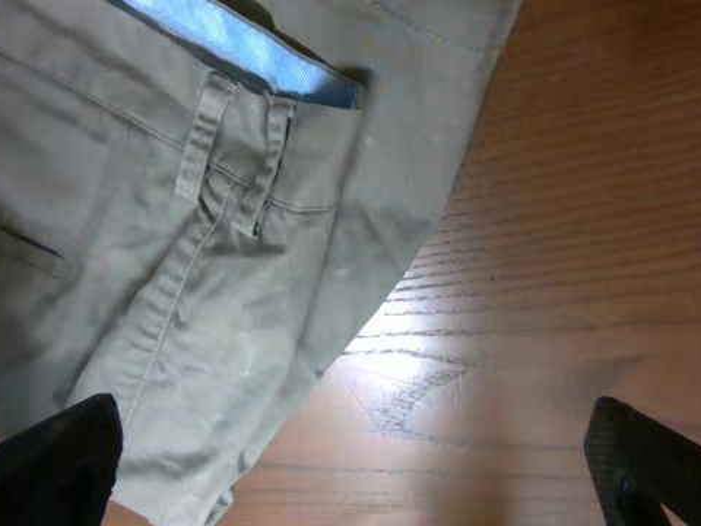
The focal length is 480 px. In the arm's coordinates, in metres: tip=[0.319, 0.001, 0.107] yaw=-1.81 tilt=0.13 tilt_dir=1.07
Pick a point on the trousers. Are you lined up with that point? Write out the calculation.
Trousers: pixel (170, 202)
Going straight down, the gripper lands at: (389, 237)
Gap right in the image ≈ -0.098 m
Gap up in the image ≈ 0.012 m
Image right, in the arm's axes = (cos(yaw), sin(yaw)) = (cos(-1.81), sin(-1.81)) = (-0.237, -0.972)
Image up, in the arm's axes = (-sin(yaw), cos(yaw)) = (0.972, -0.237)
Move = gap right · image right + gap up · image up = -0.098 · (-0.237, -0.972) + 0.012 · (0.972, -0.237) = (0.035, 0.092) m
Goal = tip + move = (0.319, 0.001) + (0.035, 0.092) = (0.354, 0.093) m
Distance to move = √(0.035² + 0.092²) = 0.098 m
Lined up (within 0.02 m)? 0.098 ≥ 0.02, so no
